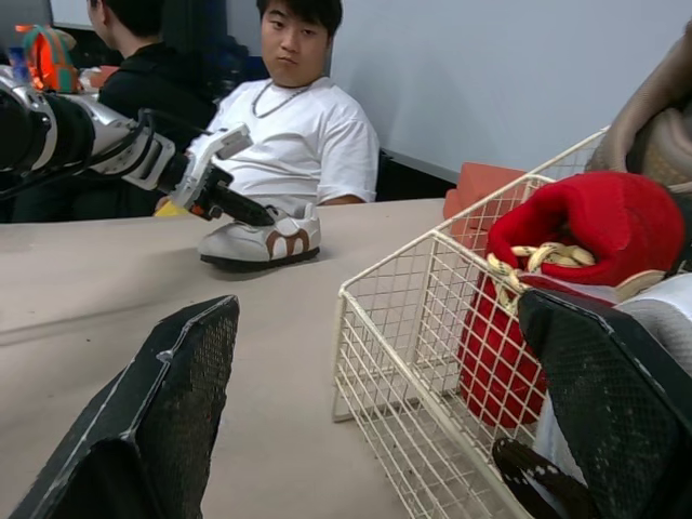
<question>Which is the far one, the spot at pixel 308,172 or the spot at pixel 221,197? Answer in JSON.</question>
<answer>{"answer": "spot at pixel 308,172"}</answer>
<question>What's the distance from my viewpoint to the spot at pixel 547,187 in inches? Answer in JSON.</question>
<answer>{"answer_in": 7.4}</answer>
<question>which of the spot at pixel 211,203 and the spot at pixel 668,171 does the camera see from farther away
Answer in JSON.</question>
<answer>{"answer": "spot at pixel 211,203"}</answer>
<question>How much distance separates the camera from the spot at pixel 314,498 in inches? Answer in JSON.</question>
<answer>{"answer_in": 9.7}</answer>
<question>Checking: how far is the spot at pixel 497,229 from my camera right now in inches? Answer in JSON.</question>
<answer>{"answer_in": 8.5}</answer>
<question>What is the distance between the spot at pixel 668,171 and the spot at pixel 497,229, measured point to point in inches? Answer in JSON.</question>
<answer>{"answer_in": 3.4}</answer>
<question>Can you estimate how far the spot at pixel 308,172 is from the spot at pixel 547,187 in inches? Answer in JSON.</question>
<answer>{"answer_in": 32.6}</answer>
